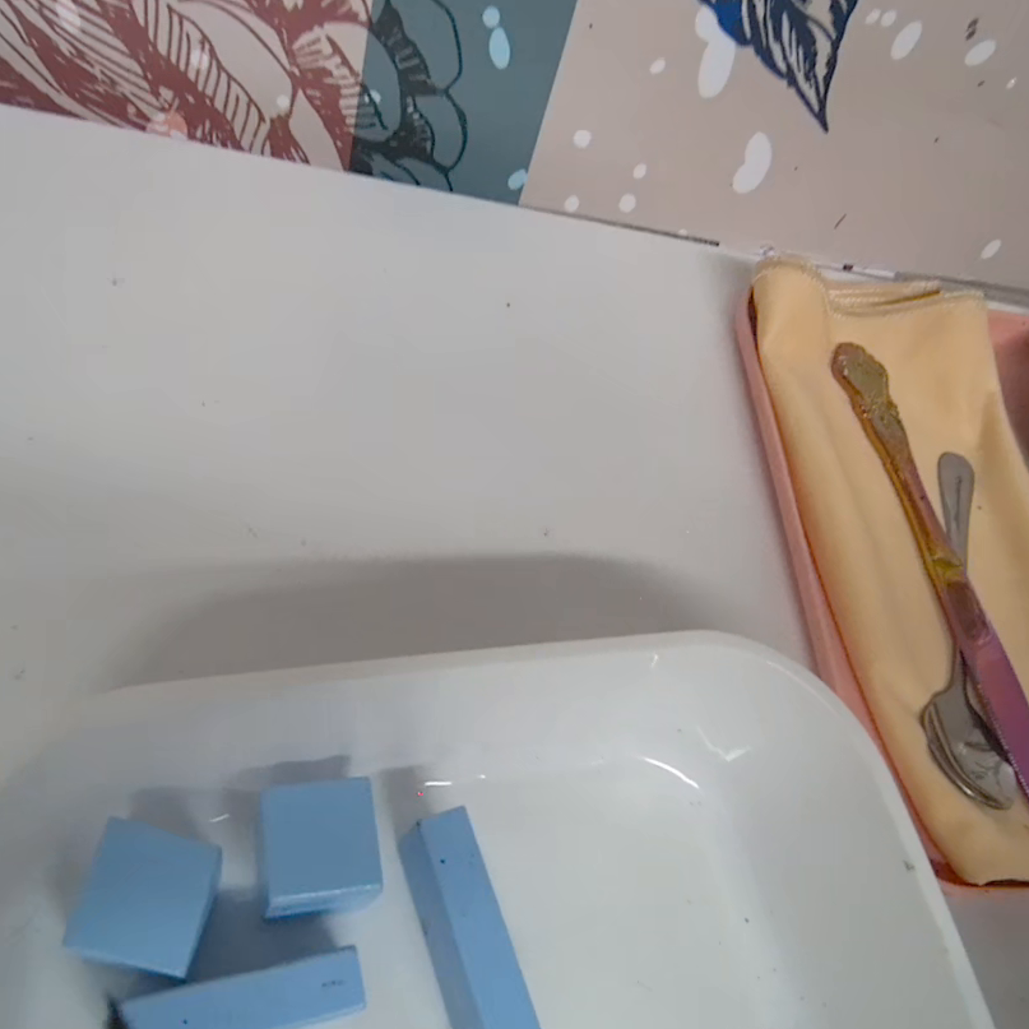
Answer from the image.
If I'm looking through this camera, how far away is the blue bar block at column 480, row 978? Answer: ~22.5 centimeters.
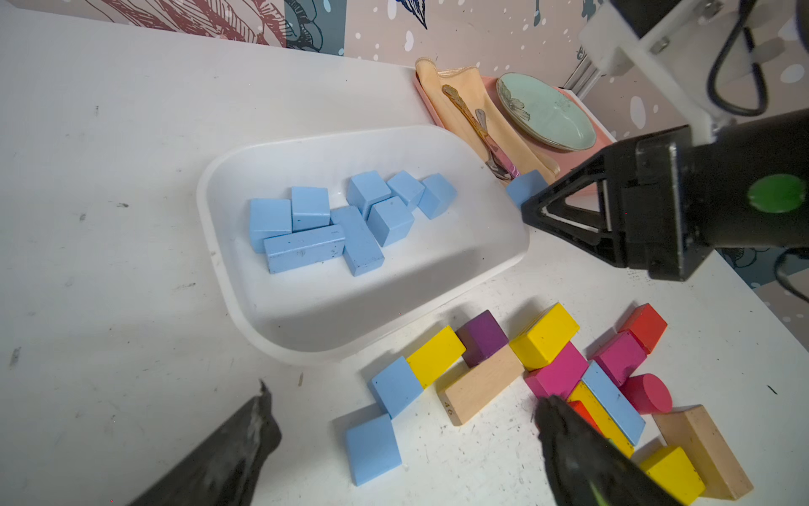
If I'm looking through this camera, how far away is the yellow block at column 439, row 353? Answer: ~22.7 centimeters.
